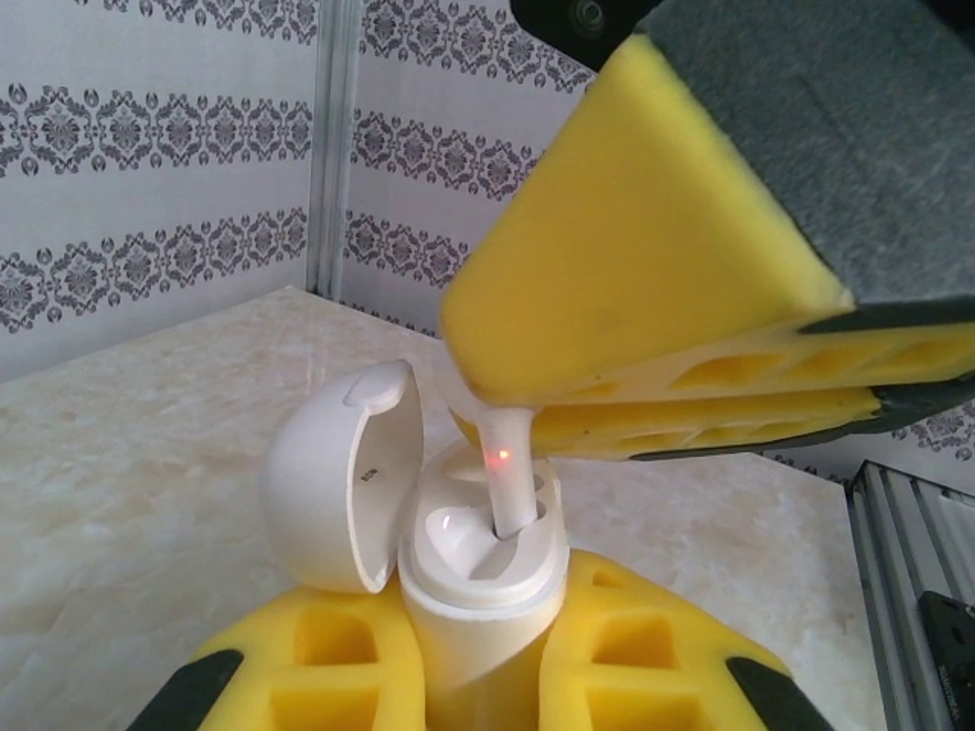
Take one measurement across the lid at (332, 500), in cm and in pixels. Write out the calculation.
True size: about 3.1 cm
Edges: (310, 585), (368, 368)
Apparent size = sqrt((368 - 310)^2 + (585 - 368)^2) = 225 px
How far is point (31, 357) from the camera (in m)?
0.544
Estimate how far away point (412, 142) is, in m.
0.762
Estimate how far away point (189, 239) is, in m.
0.663
